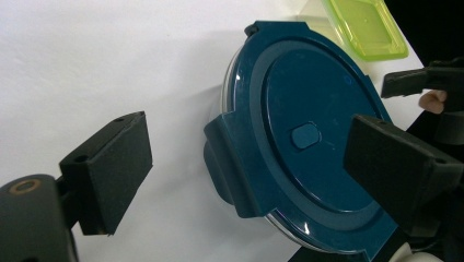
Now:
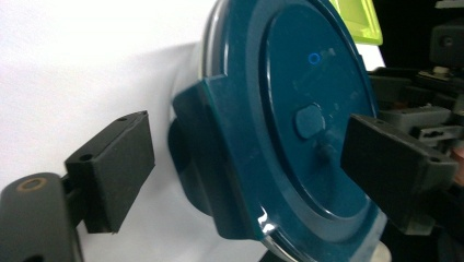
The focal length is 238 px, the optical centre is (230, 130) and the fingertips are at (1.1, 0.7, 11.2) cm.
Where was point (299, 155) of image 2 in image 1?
[297, 161]
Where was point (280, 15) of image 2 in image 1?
[278, 61]
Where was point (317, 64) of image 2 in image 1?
[315, 92]
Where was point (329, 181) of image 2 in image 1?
[328, 181]
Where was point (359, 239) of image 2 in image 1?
[369, 230]
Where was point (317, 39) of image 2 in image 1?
[314, 73]
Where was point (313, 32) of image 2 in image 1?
[309, 67]
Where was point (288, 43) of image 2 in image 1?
[285, 80]
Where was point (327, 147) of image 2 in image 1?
[325, 155]
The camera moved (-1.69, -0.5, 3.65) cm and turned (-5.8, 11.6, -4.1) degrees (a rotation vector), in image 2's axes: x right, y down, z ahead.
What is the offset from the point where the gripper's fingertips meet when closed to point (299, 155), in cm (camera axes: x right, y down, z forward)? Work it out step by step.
Same point in image 1: (297, 161)
Lens distortion: small
With the camera's turn undone = (297, 161) rotated by (5.8, -11.6, 4.1) degrees = (245, 139)
Parallax in x = 245 - 299 = -54 px
Pixels from centre = 245 - 230 = 15 px
Depth = (focal length * move right - pixels from centre * move ahead) / parallax = (238 * (-1.69) - 15 * 3.65) / (-54) = (-402.22 - 54.75) / (-54) = -456.97 / (-54) = 8.5 cm
Right of the camera = (x - centre x) * depth / focal length = (299 - 230) * 8.5 / 238 = 2.5 cm
Down from the camera = (y - centre y) * depth / focal length = (155 - 130) * 8.5 / 238 = 0.9 cm
From the fingertips = (right, down, depth) - fingertips = (2.5, 0.9, 8.5) - (1.1, 0.7, 11.2) = (1.4, 0.2, -2.7) cm
Between the fingers? maybe
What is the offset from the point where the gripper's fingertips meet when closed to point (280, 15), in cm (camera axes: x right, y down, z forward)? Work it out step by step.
Same point in image 1: (278, 61)
Lens distortion: small
With the camera's turn undone = (278, 61) rotated by (5.8, -11.6, 4.1) degrees = (236, 38)
Parallax in x = 236 - 280 = -44 px
Pixels from centre = 236 - 230 = 6 px
Depth = (focal length * move right - pixels from centre * move ahead) / parallax = (238 * (-1.69) - 6 * 3.65) / (-44) = (-402.22 - 21.9) / (-44) = -424.12 / (-44) = 9.6 cm
Right of the camera = (x - centre x) * depth / focal length = (280 - 230) * 9.6 / 238 = 2.0 cm
Down from the camera = (y - centre y) * depth / focal length = (15 - 130) * 9.6 / 238 = -4.6 cm
From the fingertips = (right, down, depth) - fingertips = (2.0, -4.6, 9.6) - (1.1, 0.7, 11.2) = (0.9, -5.3, -1.6) cm
Between the fingers? no
